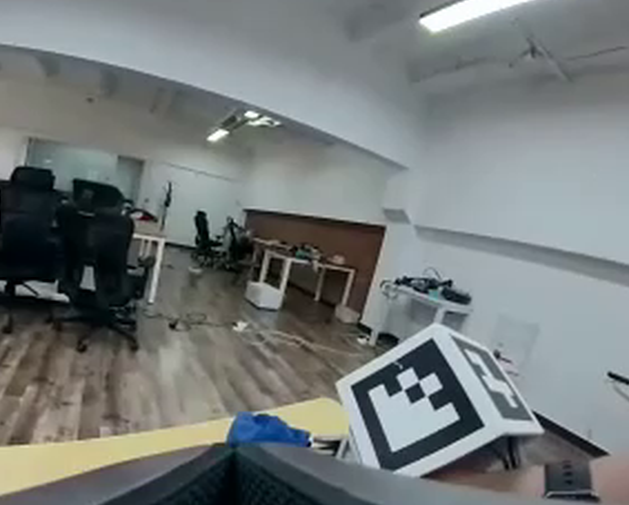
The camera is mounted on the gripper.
Operator: Estimate the distance from the camera to pixel (145,112). (Unit: metres)
Robot: 4.54 m
Operator: What's the range from the camera to pixel (250,305)? (Unit: metres)
Robot: 4.19 m
Operator: What is the Euclidean distance between pixel (250,305) and pixel (10,123)? (Unit: metres)
Robot: 4.40 m
Operator: Calculate the distance from pixel (321,357) to pixel (145,112). (Unit: metres)
Robot: 4.37 m
